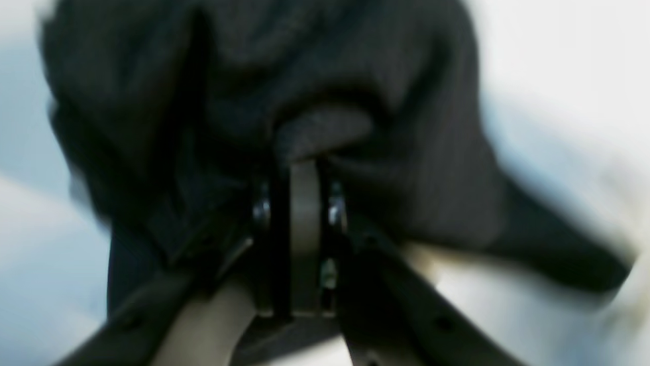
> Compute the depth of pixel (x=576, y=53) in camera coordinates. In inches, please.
~12.1 inches
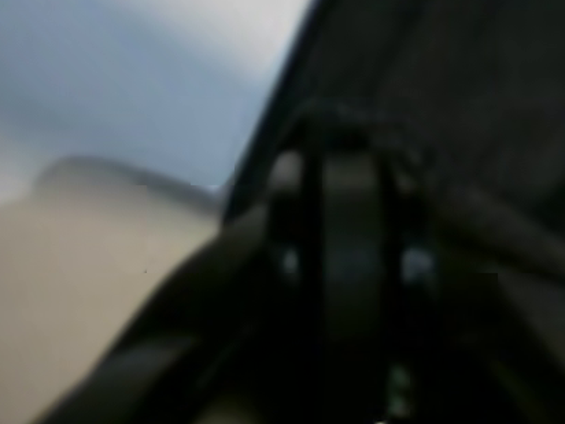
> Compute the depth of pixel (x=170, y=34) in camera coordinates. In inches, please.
~7.1 inches
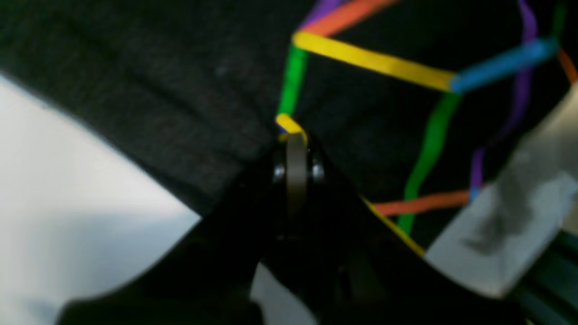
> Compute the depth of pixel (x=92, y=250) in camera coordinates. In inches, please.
~4.9 inches
